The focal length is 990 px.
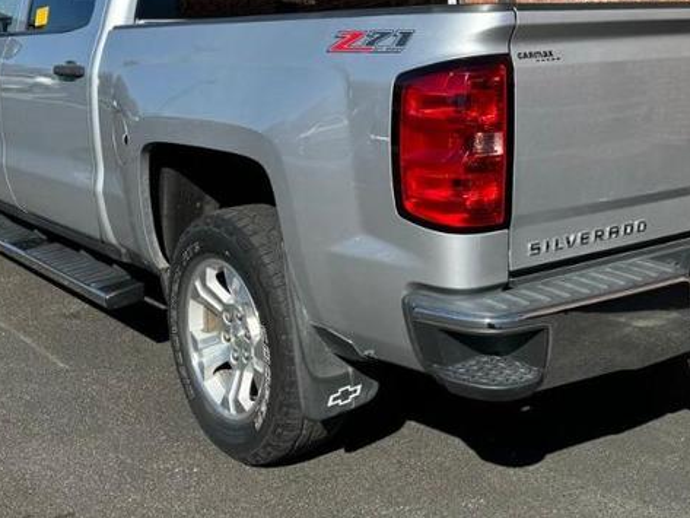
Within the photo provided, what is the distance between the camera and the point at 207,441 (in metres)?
3.74

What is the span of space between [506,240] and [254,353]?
1.15 meters

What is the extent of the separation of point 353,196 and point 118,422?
166 cm

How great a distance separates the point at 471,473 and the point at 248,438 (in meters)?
0.78

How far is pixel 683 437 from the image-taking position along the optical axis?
374 cm

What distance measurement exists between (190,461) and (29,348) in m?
1.56

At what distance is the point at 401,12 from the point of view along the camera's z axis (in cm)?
264

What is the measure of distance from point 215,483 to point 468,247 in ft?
4.48

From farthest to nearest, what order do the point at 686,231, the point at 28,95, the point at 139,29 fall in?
1. the point at 28,95
2. the point at 139,29
3. the point at 686,231

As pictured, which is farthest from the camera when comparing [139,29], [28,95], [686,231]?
[28,95]

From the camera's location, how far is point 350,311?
288 cm

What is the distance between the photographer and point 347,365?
10.5 ft

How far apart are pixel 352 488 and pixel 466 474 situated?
40 centimetres

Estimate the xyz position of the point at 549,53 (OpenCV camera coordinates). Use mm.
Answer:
(554, -557, 2623)

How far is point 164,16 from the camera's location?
13.4ft

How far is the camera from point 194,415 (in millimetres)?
3795

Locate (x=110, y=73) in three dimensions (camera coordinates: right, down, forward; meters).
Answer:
(-0.93, -0.74, 3.95)

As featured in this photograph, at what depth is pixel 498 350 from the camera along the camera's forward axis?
2.57m

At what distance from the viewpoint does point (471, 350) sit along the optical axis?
260cm

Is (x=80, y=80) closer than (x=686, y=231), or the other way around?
(x=686, y=231)

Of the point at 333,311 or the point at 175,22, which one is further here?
the point at 175,22

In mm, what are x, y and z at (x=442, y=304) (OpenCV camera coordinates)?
(258, 118, 2595)

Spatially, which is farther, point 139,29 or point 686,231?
point 139,29
